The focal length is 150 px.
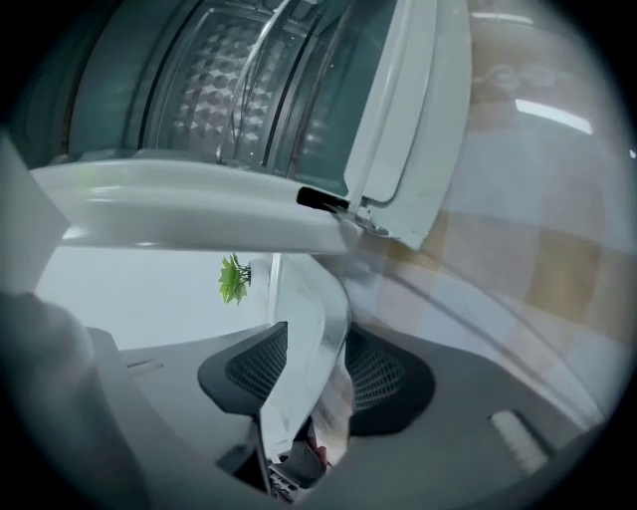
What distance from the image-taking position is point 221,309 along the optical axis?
433mm

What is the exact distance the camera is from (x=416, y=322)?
6.7cm

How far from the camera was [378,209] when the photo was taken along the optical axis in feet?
0.203

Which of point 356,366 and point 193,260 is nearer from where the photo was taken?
point 356,366

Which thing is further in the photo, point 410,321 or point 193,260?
point 193,260

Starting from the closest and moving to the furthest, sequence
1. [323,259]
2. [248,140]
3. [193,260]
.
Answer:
1. [323,259]
2. [248,140]
3. [193,260]

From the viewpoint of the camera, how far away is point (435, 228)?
61 millimetres

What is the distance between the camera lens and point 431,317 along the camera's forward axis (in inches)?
2.39

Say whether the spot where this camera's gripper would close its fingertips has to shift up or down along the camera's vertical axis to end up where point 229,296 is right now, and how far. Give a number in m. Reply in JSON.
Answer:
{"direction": "down", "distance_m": 0.029}

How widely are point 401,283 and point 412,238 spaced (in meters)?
0.036

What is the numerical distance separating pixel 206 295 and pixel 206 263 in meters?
0.108

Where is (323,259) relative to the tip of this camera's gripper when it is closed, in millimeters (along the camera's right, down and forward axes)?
(14, -46, 32)

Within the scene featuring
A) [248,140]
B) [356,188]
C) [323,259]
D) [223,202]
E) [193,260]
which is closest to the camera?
[223,202]

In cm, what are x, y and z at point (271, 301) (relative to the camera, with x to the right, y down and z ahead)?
(-8.1, 8.9, 25.6)

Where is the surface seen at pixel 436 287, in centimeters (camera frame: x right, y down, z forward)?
(5.8, 1.7, 6.0)

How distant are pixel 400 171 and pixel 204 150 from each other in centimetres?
27.7

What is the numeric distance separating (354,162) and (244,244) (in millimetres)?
61

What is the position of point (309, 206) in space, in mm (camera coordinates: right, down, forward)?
(-3, -19, 62)

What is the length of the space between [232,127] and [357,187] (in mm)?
256

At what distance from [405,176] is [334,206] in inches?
1.27

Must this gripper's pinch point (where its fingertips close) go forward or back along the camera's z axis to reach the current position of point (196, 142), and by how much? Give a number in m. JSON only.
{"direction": "forward", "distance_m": 0.061}

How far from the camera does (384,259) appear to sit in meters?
0.085

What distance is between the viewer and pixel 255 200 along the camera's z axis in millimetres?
48

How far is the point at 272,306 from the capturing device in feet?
0.826

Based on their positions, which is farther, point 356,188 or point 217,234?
point 356,188

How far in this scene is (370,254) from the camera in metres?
0.094

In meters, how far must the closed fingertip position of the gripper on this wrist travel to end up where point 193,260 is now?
0.416
